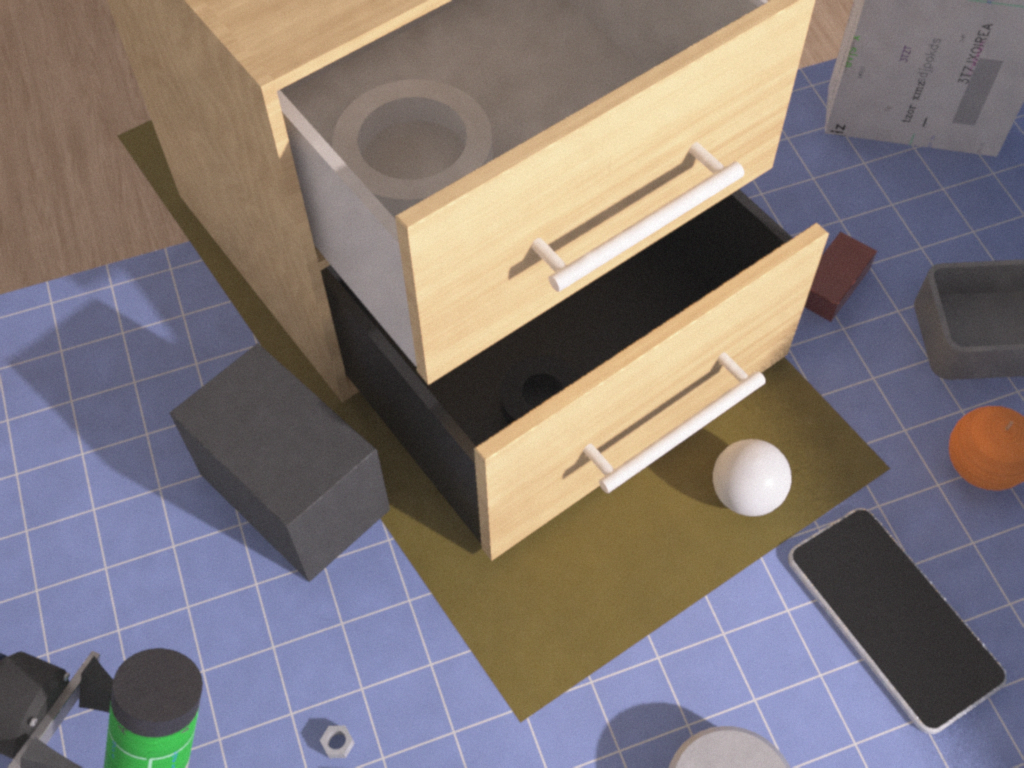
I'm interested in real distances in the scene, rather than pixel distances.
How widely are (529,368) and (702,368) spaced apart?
0.143 meters

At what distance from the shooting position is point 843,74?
1.052 metres

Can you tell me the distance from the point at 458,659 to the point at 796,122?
588 mm

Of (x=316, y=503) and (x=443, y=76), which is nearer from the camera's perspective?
(x=316, y=503)

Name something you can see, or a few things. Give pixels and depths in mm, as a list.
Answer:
- nut [330,734]: 832 mm

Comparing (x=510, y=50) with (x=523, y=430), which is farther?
(x=510, y=50)

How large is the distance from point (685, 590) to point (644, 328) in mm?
222

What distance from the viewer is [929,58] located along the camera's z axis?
1020 millimetres

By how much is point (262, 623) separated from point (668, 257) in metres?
0.445

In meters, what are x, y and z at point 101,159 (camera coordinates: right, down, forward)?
(-0.763, -0.417, 2.274)

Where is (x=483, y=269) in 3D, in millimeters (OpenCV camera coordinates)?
(-17, -67, 715)

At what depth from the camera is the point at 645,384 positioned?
83.4 centimetres

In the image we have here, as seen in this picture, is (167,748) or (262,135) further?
(262,135)

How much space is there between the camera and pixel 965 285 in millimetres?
1009

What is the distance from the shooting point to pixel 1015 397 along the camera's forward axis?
97.1cm

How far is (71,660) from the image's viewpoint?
2.848 feet

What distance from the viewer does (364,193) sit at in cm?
69.0

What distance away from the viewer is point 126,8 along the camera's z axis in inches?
33.65
